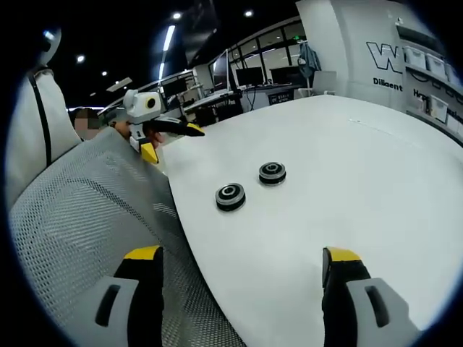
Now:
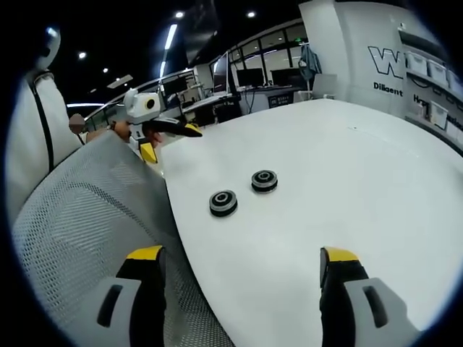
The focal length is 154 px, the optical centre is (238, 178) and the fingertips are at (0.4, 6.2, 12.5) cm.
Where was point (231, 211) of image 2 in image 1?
[238, 205]
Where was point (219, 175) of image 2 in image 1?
[223, 170]
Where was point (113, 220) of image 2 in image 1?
[113, 216]
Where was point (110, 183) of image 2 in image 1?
[110, 179]
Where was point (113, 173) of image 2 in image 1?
[114, 169]
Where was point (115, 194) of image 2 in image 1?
[115, 190]
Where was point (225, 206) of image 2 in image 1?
[232, 199]
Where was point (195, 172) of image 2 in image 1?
[198, 169]
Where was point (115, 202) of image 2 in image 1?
[115, 198]
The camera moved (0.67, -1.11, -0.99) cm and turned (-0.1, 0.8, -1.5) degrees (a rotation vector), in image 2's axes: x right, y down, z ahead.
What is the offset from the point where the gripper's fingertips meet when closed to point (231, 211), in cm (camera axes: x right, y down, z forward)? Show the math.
Same point in image 1: (238, 205)
Lens distortion: small
With the camera's turn undone = (238, 205) rotated by (0.1, -0.8, 1.5) degrees = (235, 205)
Shift in y = 205 - 211 = -6 px, too small to triangulate
Depth ~ 22.1 cm
Right of the camera ~ -1.0 cm
Down from the camera ~ 5.0 cm
Offset = (right, down, depth) - fingertips = (-1.0, 5.0, 22.1) - (0.4, 6.2, 12.5) = (-1.4, -1.2, 9.6) cm
Between the fingers? no
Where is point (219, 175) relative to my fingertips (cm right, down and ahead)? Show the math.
Same point in image 1: (223, 170)
Lens distortion: small
With the camera's turn undone = (223, 170) rotated by (0.1, -0.8, 1.5) degrees = (221, 169)
Shift in y = 169 - 175 = -6 px, too small to triangulate
Depth ~ 31.6 cm
Right of the camera = (x - centre x) * depth / focal length = (219 - 238) * 31.6 / 154 = -3.9 cm
Down from the camera = (y - centre y) * depth / focal length = (175 - 178) * 31.6 / 154 = -0.6 cm
Offset = (right, down, depth) - fingertips = (-3.9, -0.6, 31.6) - (0.4, 6.2, 12.5) = (-4.3, -6.8, 19.1) cm
Between the fingers? no
